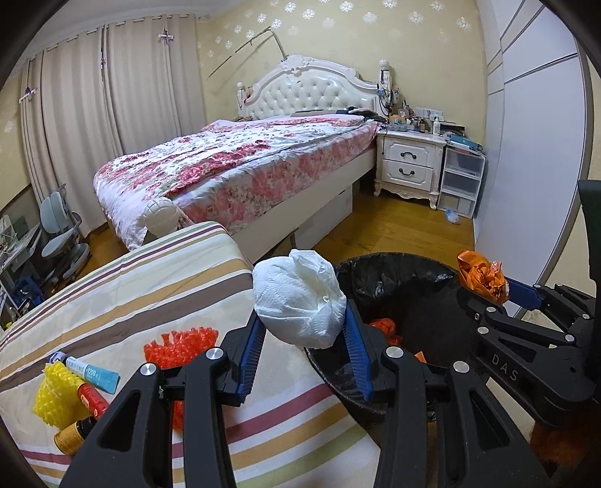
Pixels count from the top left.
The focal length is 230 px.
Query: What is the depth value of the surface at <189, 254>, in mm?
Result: 291 mm.
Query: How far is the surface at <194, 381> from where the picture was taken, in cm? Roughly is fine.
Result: The surface at <194, 381> sits about 6 cm away.
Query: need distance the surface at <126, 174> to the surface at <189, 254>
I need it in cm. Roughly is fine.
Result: ~111 cm
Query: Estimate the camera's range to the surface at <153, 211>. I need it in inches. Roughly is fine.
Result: Roughly 18 in from the viewpoint.
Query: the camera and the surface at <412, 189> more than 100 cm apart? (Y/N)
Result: Y.
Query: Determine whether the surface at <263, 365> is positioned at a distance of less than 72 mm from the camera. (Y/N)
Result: N.
